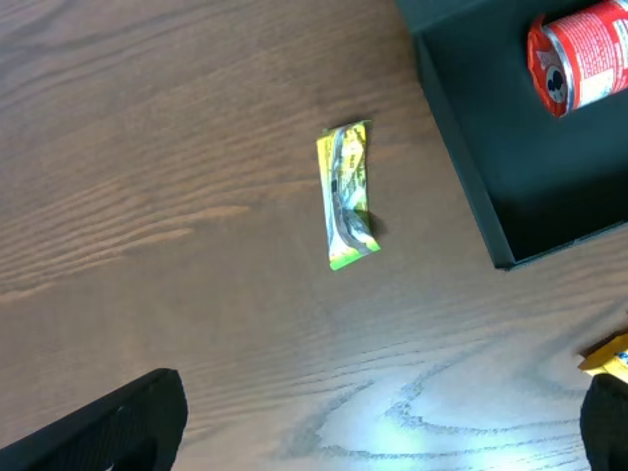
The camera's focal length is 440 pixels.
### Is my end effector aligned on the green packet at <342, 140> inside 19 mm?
No.

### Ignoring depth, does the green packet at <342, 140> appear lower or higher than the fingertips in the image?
Higher.

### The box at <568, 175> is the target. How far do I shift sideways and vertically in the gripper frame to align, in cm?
Right 15.6 cm; down 3.7 cm.

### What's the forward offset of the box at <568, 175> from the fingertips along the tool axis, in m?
0.276 m.

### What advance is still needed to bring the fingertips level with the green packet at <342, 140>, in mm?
288 mm.

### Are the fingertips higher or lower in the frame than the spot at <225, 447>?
Higher.

